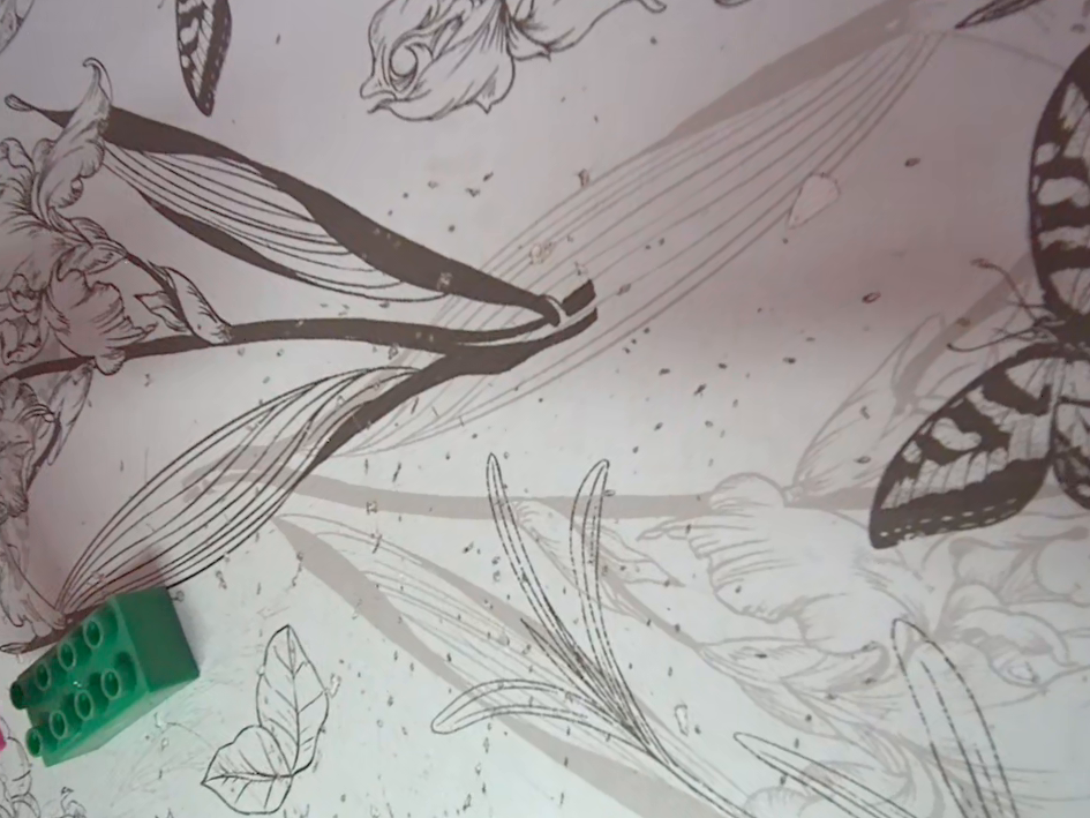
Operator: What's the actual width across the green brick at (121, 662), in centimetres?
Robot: I'd put it at 3.5 centimetres.
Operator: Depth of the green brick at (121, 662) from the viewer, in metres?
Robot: That's 0.244 metres.
